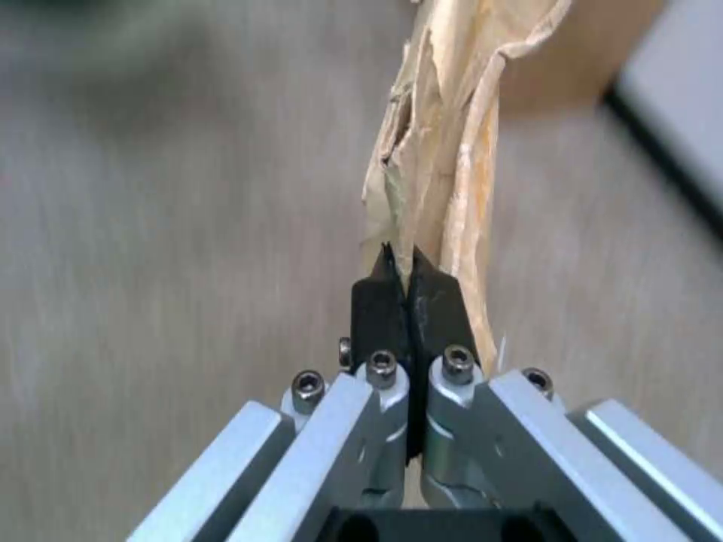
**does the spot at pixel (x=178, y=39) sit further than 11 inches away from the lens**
Yep

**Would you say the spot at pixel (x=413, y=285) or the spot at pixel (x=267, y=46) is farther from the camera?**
spot at pixel (x=267, y=46)

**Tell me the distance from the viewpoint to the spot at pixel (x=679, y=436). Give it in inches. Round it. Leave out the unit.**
18

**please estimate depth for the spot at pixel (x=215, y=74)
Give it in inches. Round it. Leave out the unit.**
21

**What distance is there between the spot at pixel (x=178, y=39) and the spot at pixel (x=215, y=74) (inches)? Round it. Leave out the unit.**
3

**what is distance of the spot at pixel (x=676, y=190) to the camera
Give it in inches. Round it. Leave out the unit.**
25

